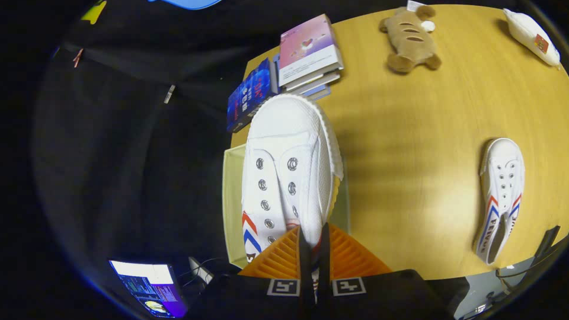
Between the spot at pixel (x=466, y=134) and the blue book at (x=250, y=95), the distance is 58 cm.
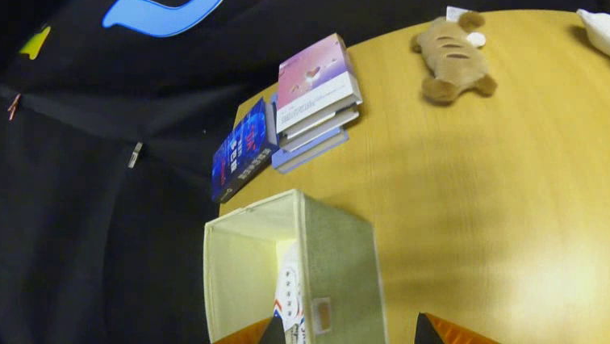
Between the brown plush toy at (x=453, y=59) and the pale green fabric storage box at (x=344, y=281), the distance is 40 cm.
